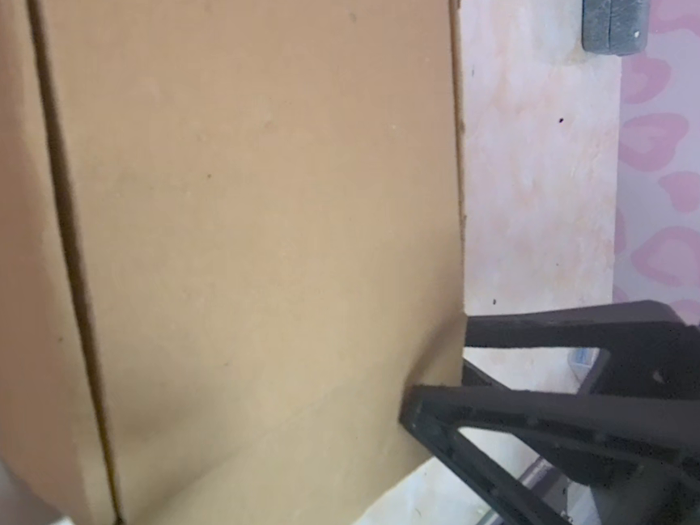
Q: Let me check the distance from point column 448, row 57 to point column 258, row 378. In metres, please.
A: 0.119m
Q: what's the gap in depth from point column 258, row 378 to point column 448, row 57
In metres, please.
A: 0.064m
Q: Tell me if point column 154, row 240 is farther away than point column 330, row 138.
A: nope
